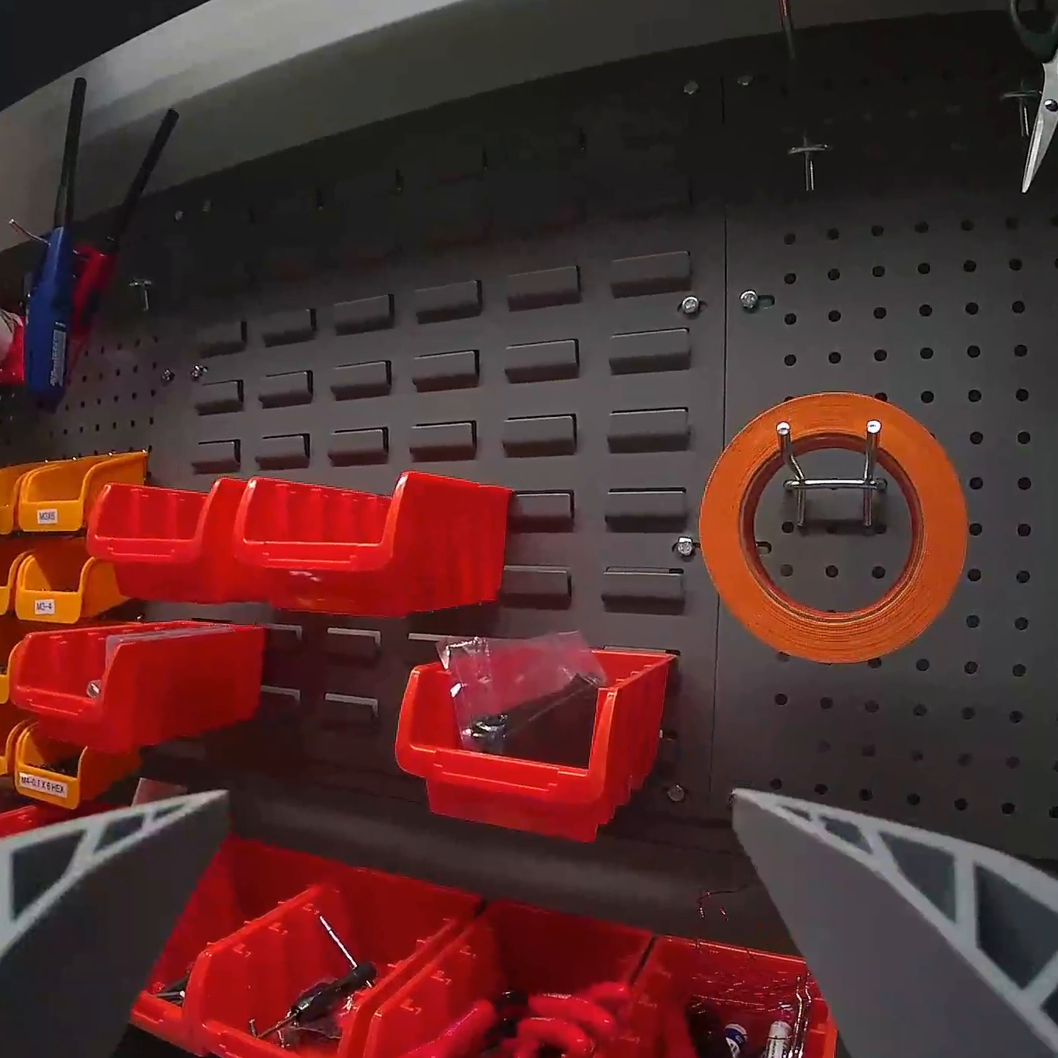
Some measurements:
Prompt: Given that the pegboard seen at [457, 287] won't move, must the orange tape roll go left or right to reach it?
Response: Left

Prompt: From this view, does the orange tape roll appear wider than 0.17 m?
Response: No

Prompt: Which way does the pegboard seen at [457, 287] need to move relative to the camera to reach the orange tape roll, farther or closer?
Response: Closer

